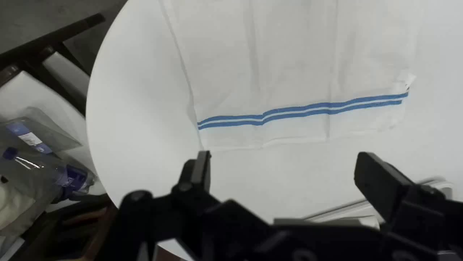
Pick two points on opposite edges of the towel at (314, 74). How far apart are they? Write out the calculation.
Actual size ~ 41.6 cm
Edges: (185, 74), (412, 74)
Size in pixels = 412 - 185 = 227 px
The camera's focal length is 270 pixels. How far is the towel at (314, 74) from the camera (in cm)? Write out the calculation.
Distance from the camera = focal length * actual size / size in pixels = 270 * 41.6 / 227 = 49.5 cm
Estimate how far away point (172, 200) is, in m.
0.11
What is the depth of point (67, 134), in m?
0.75
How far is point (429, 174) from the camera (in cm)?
60.5
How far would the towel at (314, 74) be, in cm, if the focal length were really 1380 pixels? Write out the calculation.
Distance from the camera = focal length * actual size / size in pixels = 1380 * 41.6 / 227 = 252.9 cm
